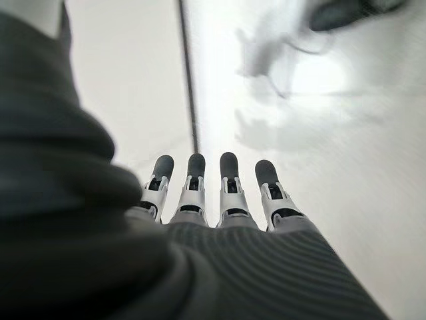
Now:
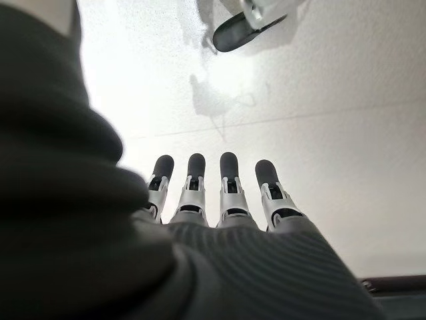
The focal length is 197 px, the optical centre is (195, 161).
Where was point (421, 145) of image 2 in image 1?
out of view
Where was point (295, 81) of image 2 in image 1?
out of view
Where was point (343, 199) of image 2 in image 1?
out of view
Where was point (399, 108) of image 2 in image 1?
out of view
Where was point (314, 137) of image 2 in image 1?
out of view
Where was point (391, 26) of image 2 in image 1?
out of view
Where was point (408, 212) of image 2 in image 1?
out of view
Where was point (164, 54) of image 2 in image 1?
out of view
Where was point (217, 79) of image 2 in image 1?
out of view
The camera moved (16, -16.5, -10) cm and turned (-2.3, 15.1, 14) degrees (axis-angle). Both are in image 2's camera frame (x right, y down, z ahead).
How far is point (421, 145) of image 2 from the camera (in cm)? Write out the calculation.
In image 1: out of view, so can't triangulate
Estimated depth ≈ 54.3 cm
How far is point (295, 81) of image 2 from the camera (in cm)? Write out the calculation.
In image 1: out of view, so can't triangulate
Estimated depth ≈ 50.8 cm
